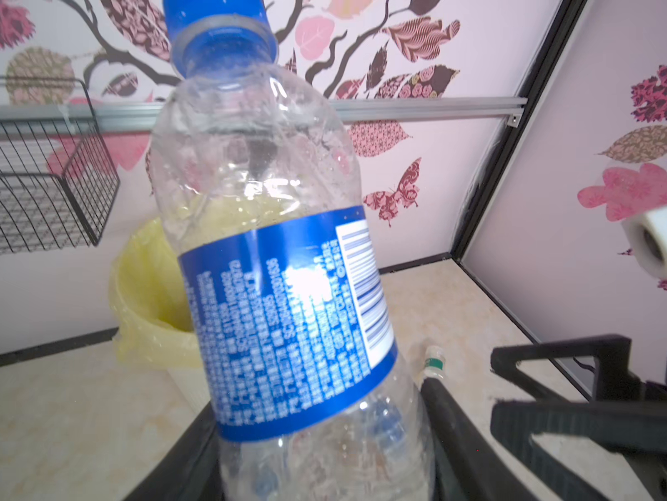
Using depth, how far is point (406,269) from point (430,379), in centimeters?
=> 74.6 cm
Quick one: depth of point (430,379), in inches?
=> That's 3.9 in.
